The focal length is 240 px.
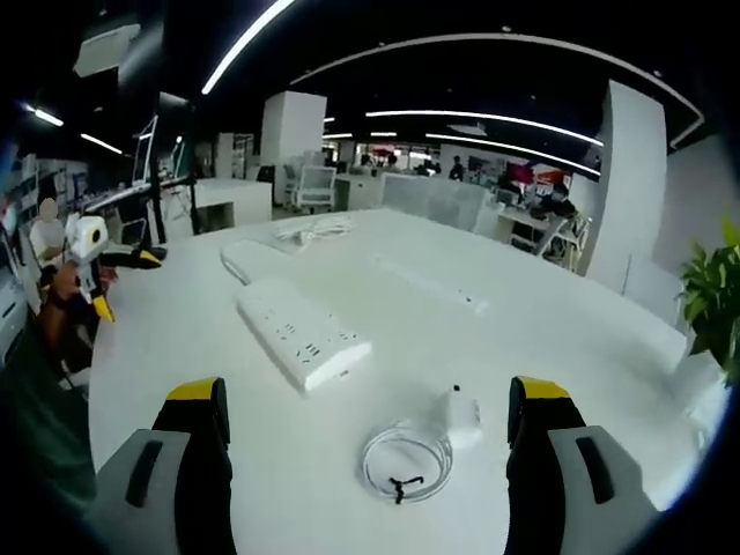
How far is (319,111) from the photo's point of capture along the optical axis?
3927 millimetres

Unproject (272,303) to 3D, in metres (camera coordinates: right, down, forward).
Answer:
(-0.129, 0.036, 0.306)

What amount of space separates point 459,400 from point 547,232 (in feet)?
6.37

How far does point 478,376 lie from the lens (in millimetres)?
253

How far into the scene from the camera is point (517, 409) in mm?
75

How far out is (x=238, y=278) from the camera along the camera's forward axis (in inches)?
16.44

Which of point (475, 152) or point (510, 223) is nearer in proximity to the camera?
point (510, 223)

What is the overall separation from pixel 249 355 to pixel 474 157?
16.433 ft

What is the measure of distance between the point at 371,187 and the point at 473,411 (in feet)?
9.66

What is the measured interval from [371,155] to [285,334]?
516.0 centimetres

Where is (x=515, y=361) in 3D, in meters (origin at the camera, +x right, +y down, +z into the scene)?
(0.197, 0.115, 0.275)

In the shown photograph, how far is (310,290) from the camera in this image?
0.40 metres

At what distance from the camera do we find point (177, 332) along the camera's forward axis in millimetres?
255

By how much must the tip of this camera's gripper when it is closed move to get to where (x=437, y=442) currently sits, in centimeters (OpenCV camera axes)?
(4.2, 7.5, 2.7)

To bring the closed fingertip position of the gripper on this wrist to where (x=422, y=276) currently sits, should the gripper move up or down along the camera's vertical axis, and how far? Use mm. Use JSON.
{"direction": "up", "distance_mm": 54}

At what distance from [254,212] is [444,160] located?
12.687 ft

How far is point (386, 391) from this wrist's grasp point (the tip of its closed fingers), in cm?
12.1

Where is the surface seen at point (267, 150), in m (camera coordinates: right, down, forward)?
(-1.947, -2.404, 3.959)

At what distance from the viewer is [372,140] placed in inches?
184.19

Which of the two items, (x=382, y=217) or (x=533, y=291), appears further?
(x=382, y=217)

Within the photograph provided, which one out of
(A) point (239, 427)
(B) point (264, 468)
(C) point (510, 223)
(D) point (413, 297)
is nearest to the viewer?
(B) point (264, 468)

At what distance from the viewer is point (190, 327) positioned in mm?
270

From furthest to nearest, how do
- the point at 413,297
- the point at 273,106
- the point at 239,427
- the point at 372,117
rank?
the point at 372,117 > the point at 273,106 > the point at 413,297 > the point at 239,427

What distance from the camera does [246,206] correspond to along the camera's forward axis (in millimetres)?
1952

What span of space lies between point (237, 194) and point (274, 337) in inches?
81.68

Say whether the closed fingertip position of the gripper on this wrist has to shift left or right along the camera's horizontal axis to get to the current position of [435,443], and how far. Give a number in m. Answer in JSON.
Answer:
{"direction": "right", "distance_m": 0.040}

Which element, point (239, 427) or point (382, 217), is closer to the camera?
point (239, 427)
